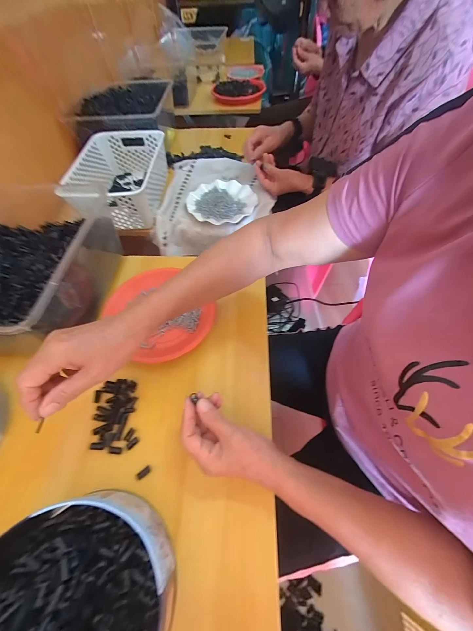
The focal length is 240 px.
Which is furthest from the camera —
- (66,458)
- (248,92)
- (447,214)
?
(248,92)

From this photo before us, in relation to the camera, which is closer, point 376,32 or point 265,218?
point 265,218

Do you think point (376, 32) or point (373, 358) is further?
point (376, 32)

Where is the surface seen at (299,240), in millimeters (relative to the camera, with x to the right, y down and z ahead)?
(82, -98, 318)

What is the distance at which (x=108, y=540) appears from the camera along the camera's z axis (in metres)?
0.273

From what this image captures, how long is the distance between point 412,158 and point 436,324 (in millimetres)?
138

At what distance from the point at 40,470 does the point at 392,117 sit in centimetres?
85.6

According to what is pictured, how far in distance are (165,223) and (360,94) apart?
1.732 feet

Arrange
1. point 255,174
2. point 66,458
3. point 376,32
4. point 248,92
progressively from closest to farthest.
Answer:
point 66,458, point 376,32, point 255,174, point 248,92

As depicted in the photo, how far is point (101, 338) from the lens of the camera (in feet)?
0.844

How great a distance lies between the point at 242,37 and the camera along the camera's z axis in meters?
1.731

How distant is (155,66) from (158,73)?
0.043 m

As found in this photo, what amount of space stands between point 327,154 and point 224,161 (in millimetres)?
303

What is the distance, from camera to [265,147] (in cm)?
68.3

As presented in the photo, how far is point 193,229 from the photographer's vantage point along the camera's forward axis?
24.79 inches

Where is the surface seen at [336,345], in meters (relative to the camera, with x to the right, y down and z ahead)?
(0.207, 0.062, 0.503)

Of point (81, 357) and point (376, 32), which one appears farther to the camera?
point (376, 32)

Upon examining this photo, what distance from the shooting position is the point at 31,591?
0.821ft

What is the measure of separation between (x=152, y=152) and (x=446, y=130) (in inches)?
30.65

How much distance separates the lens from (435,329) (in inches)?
8.11

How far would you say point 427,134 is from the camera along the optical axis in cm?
19.3

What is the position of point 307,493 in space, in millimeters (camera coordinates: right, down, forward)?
(81, 202, 277)

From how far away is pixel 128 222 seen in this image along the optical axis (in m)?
0.622
